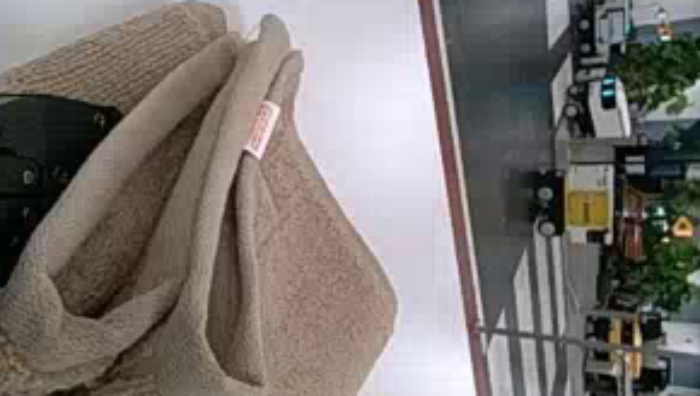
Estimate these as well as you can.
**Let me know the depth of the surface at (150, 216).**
20.9 cm.

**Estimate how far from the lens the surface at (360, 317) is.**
31.6 cm.

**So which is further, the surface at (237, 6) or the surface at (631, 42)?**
The surface at (631, 42).

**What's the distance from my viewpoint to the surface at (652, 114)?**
727.9 cm.

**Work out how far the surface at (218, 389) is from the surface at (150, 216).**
7.5 cm.

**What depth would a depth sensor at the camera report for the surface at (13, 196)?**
16.0 cm.

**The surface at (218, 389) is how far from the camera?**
17.9 cm.

